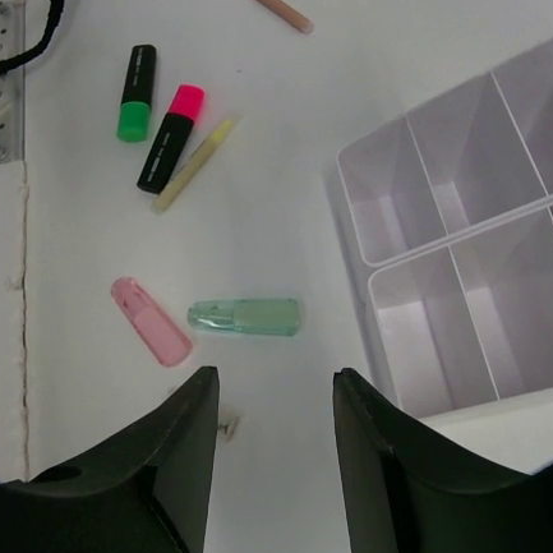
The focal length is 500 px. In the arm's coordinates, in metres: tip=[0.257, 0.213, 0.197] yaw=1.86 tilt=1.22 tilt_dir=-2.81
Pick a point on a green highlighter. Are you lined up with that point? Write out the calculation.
Green highlighter: at (137, 98)
Spot straight below the gripper: (311, 448)
Offset right in the picture ≈ -0.147 m
Offset up in the picture ≈ 0.303 m
Picture right, in the arm's axes = (cos(yaw), sin(yaw)) = (cos(1.86), sin(1.86)) = (-0.285, 0.958)
Picture up, in the arm's axes = (-sin(yaw), cos(yaw)) = (-0.958, -0.285)
Move = offset right × picture right + offset up × picture up = -0.147 × (-0.285, 0.958) + 0.303 × (-0.958, -0.285) = (-0.248, -0.227) m
Target = tip + move = (0.257, 0.213) + (-0.248, -0.227) = (0.009, -0.014) m
Length of the move = √((-0.248)² + (-0.227)²) = 0.336 m
Lined up (within 0.02 m)? 0.336 ≥ 0.02, so no
